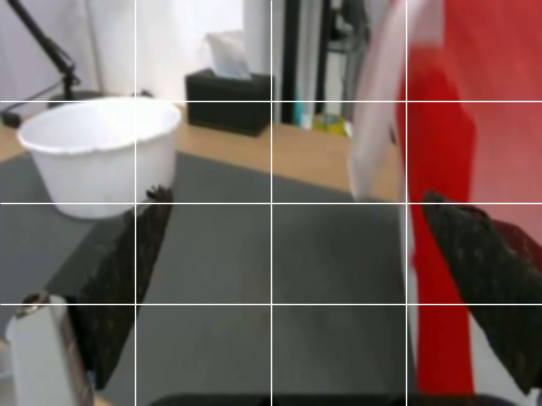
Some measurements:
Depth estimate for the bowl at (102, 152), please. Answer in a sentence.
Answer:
I'd say 15.8 inches.
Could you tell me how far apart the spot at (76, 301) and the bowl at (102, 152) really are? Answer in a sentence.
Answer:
They're about 15.1 inches apart.
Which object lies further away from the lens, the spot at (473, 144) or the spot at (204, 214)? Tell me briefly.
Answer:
The spot at (204, 214), by depth.
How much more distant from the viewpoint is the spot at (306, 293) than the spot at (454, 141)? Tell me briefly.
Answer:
7.5 inches more distance.
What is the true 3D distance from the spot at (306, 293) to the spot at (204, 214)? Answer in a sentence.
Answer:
My estimate is 7.9 inches.
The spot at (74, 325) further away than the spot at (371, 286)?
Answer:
No.
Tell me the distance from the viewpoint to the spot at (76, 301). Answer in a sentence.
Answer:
The spot at (76, 301) sits about 2.8 inches away.
